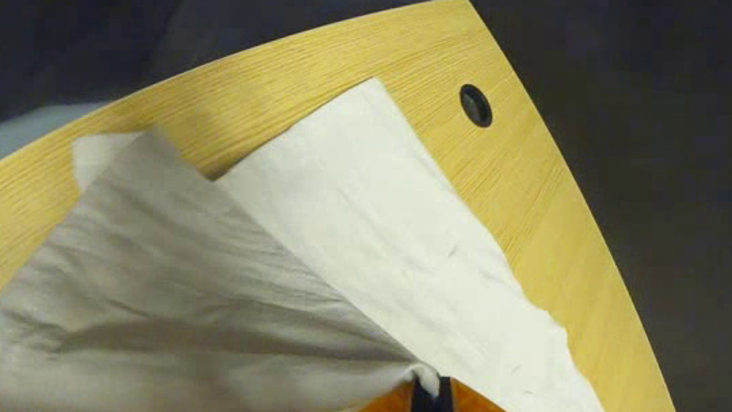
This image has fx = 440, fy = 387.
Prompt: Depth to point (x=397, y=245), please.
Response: About 12.8 inches

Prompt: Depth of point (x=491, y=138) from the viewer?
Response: About 18.8 inches

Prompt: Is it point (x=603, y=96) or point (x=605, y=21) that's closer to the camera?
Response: Point (x=605, y=21)

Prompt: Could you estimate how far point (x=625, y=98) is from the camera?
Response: About 17.9 inches

